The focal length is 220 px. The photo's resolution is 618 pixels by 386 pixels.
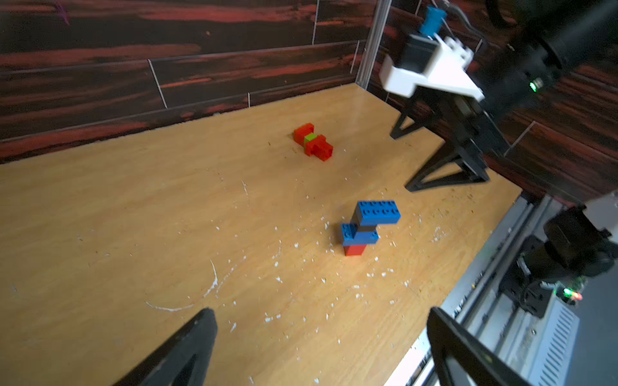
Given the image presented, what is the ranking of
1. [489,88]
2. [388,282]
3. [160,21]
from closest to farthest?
[489,88] < [388,282] < [160,21]

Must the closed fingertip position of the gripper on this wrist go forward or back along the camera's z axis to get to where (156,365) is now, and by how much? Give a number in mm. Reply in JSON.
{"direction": "back", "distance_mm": 32}

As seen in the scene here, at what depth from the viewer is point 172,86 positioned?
516 millimetres

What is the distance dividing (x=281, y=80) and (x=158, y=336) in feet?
2.166

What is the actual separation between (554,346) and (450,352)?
0.474 metres

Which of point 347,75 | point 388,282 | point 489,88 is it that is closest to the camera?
point 489,88

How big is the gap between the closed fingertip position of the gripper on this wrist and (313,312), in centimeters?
27.1

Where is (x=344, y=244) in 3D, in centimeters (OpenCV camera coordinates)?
(4.9, 7.9, 36.9)

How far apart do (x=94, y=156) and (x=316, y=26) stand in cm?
64.3

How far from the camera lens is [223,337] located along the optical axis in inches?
11.82

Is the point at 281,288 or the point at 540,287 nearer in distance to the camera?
the point at 281,288

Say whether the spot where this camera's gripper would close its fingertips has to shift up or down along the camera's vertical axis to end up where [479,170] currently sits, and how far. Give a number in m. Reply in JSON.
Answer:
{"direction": "up", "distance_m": 0.072}

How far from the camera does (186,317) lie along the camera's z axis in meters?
0.308

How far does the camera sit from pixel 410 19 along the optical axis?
0.690 meters

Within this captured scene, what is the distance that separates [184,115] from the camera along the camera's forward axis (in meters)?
0.573

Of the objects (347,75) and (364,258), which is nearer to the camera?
(364,258)

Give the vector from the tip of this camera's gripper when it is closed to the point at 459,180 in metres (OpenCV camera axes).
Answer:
(0.147, -0.064, 0.127)

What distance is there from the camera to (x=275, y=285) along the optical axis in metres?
0.353

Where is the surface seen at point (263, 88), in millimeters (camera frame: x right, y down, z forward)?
(-161, -307, 669)

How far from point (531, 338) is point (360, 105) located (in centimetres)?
71.3

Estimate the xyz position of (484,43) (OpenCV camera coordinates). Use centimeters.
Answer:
(44.7, -37.8, 57.5)

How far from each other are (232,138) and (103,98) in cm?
25.9

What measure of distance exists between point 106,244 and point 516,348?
26.76 inches

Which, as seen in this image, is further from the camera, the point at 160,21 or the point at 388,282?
the point at 160,21

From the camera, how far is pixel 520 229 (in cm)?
52.6

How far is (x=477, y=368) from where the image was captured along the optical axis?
0.213ft

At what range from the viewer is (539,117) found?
551mm
